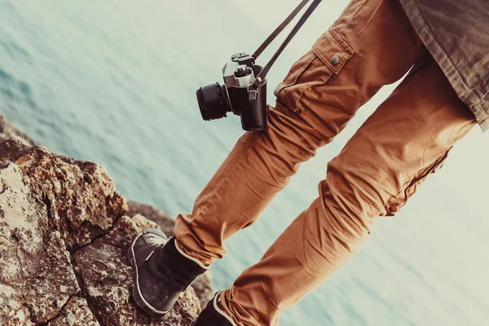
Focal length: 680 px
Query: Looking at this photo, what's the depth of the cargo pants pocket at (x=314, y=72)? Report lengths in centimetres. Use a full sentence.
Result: From where the picture was taken, the cargo pants pocket at (x=314, y=72) is about 139 cm away.
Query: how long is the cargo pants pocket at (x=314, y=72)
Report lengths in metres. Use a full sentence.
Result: Physically, the cargo pants pocket at (x=314, y=72) is about 0.18 m in length.
